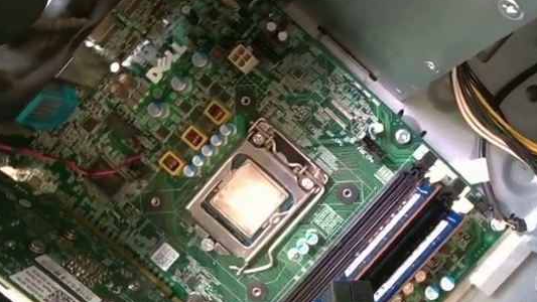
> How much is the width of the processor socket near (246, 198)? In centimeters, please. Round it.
7 cm wide.
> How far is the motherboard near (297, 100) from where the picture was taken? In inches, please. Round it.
The motherboard near (297, 100) sits about 9 in away.
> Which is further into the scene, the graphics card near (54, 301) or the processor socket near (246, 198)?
Probably the processor socket.
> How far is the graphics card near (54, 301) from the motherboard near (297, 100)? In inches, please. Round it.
Looks like 6 in.
